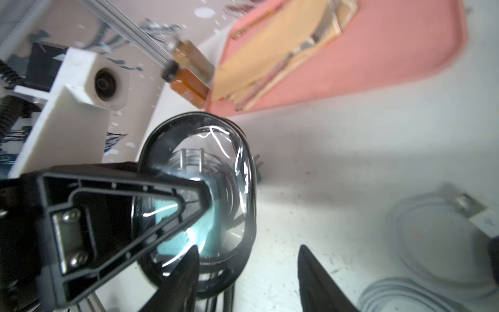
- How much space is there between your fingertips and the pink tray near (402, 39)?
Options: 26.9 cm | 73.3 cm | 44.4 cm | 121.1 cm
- 26.9 cm
